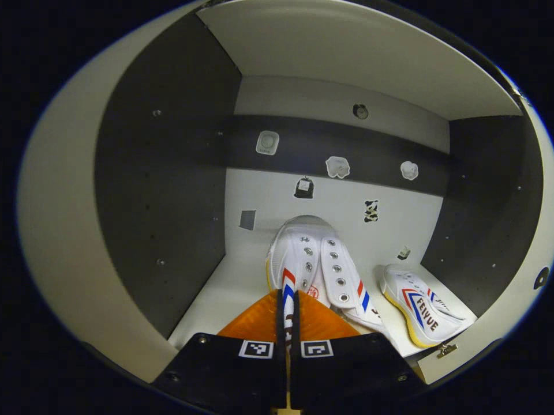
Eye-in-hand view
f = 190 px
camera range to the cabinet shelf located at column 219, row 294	10.5 in.
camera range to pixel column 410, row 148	12.0 in.
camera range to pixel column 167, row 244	6.8 in.
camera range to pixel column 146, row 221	5.3 in.
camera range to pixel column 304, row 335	3.0 in.
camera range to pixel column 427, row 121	10.8 in.
